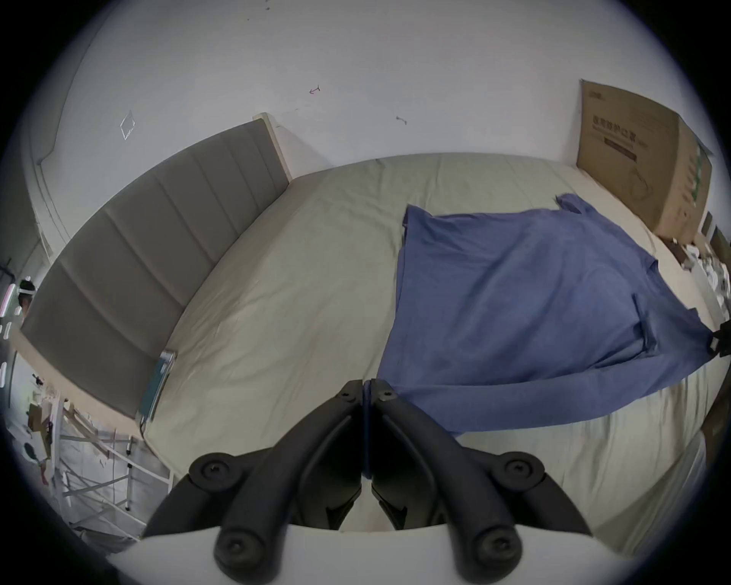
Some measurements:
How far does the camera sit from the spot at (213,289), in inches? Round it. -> 18 in
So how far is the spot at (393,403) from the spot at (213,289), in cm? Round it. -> 54 cm
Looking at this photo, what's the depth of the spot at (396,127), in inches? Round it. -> 29 in
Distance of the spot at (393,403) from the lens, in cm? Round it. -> 8 cm
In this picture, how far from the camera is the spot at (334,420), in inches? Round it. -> 3 in
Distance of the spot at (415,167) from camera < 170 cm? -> yes
